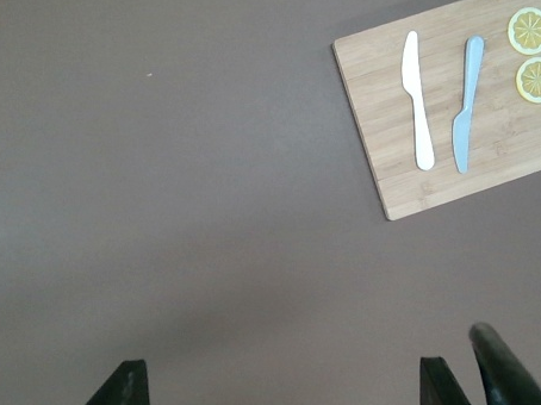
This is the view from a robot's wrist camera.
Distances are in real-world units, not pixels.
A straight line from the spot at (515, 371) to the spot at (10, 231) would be 62.5 cm long.
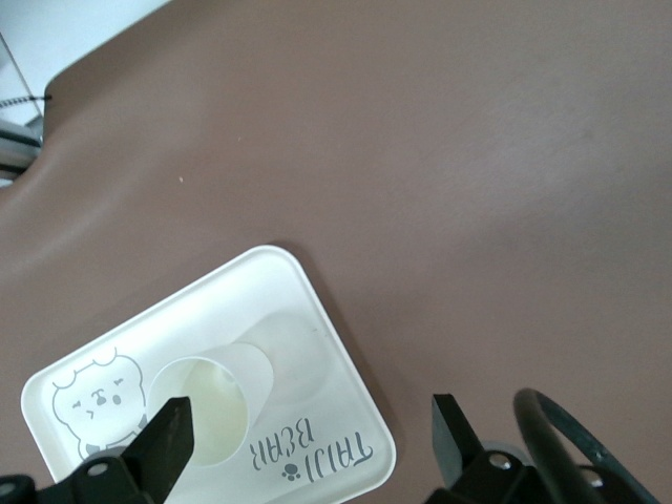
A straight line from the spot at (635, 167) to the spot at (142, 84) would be 41.6 cm long.
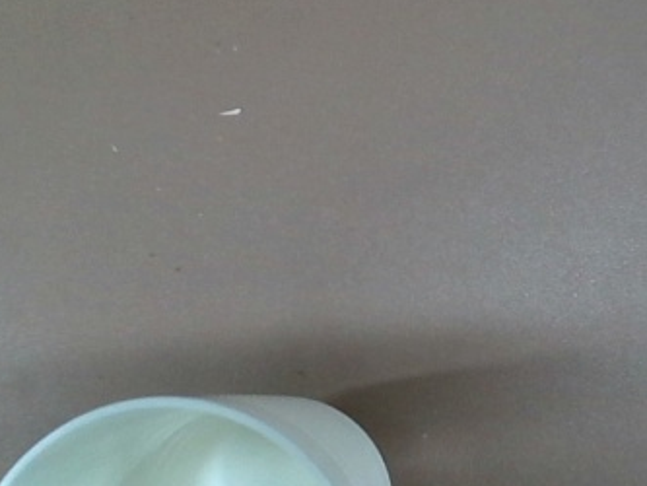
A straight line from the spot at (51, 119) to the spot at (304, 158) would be 8.4 cm long.
